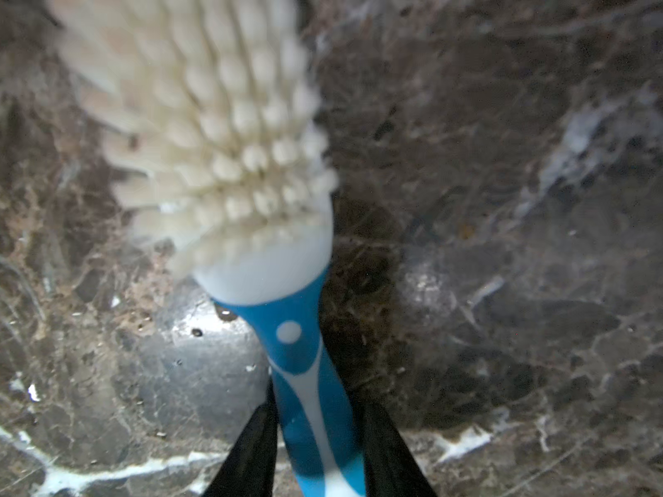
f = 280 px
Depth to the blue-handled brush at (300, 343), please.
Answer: About 7.1 cm.
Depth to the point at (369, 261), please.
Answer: About 8.0 cm.
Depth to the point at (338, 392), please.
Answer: About 8.1 cm.
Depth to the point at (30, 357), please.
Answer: About 8.9 cm.
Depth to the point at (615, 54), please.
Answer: About 6.6 cm.
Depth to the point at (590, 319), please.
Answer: About 8.5 cm.
